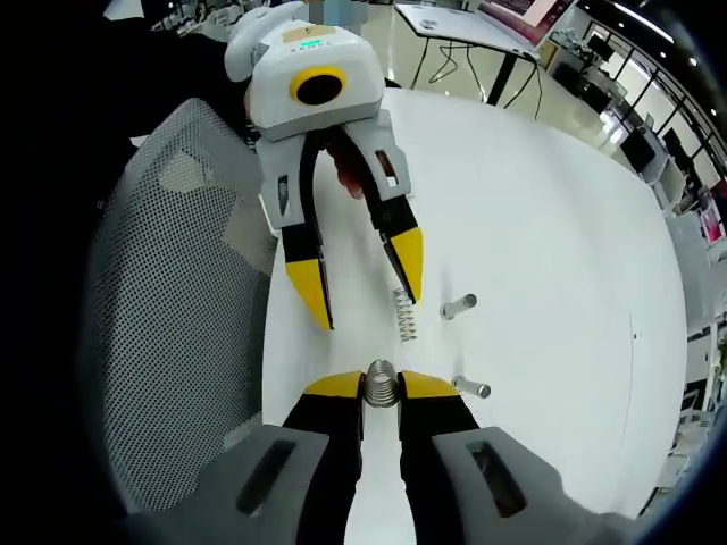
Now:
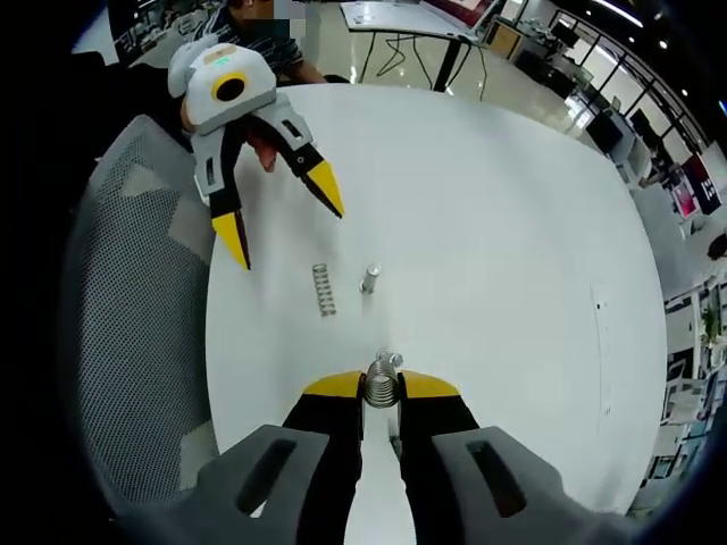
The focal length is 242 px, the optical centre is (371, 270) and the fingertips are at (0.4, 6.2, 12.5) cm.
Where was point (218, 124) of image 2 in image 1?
[296, 131]
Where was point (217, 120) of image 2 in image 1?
[295, 126]
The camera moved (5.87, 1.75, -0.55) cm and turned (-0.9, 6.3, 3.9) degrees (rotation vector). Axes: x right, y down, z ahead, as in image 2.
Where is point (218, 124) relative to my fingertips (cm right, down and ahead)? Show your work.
Same point in image 1: (296, 131)
Lens distortion: too large to triangulate
Depth by eye ≈ 14.1 cm
Right of the camera ≈ -12.6 cm
Down from the camera ≈ -12.0 cm
From the fingertips = (right, down, depth) - fingertips = (-12.6, -12.0, 14.1) - (0.4, 6.2, 12.5) = (-13.0, -18.2, 1.6) cm
If I closed now, would that point be between the fingertips? no
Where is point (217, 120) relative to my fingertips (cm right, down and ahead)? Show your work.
Same point in image 1: (295, 126)
Lens distortion: too large to triangulate
Depth by eye ≈ 13.6 cm
Right of the camera ≈ -12.4 cm
Down from the camera ≈ -12.0 cm
From the fingertips = (right, down, depth) - fingertips = (-12.4, -12.0, 13.6) - (0.4, 6.2, 12.5) = (-12.8, -18.2, 1.1) cm
If I closed now, would that point be between the fingertips? no
